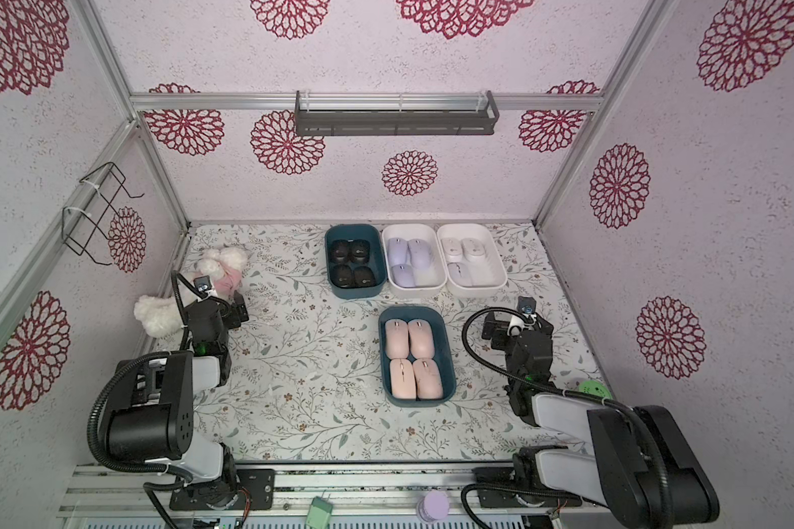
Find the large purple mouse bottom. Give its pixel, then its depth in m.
(421, 251), 1.123 m
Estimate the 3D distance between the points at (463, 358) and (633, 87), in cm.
76.3
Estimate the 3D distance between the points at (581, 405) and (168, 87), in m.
1.08
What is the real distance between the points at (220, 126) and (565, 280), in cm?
110.6
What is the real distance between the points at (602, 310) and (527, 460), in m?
0.52
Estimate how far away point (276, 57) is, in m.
0.88
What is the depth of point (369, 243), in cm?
116.4
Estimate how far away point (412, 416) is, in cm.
85.1
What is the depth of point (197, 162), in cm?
110.3
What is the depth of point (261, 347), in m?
0.96
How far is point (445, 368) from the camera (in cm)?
88.8
